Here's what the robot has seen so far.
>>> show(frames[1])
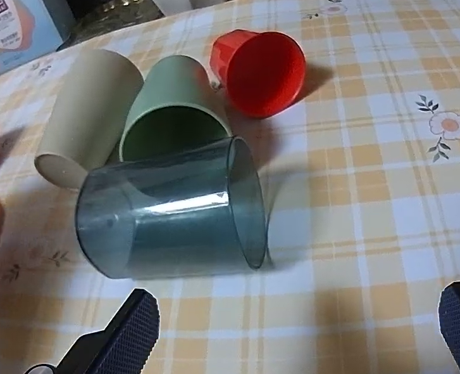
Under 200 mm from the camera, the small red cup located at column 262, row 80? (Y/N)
N
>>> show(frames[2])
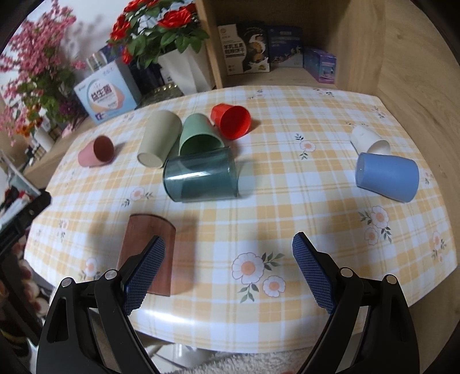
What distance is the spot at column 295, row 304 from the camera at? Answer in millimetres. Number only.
163
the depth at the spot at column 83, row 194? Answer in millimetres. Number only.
333
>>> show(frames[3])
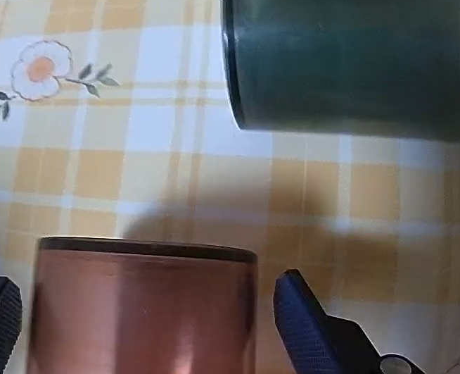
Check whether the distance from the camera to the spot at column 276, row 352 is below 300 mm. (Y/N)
Y
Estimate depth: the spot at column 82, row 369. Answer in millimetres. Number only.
87
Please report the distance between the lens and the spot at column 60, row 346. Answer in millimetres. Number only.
90
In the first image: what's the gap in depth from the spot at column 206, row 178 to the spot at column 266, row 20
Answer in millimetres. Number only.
239
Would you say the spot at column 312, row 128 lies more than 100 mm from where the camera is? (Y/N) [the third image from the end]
Y
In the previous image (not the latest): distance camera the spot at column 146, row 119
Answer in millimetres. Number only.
458
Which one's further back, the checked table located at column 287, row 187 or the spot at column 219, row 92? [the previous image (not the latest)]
spot at column 219, row 92
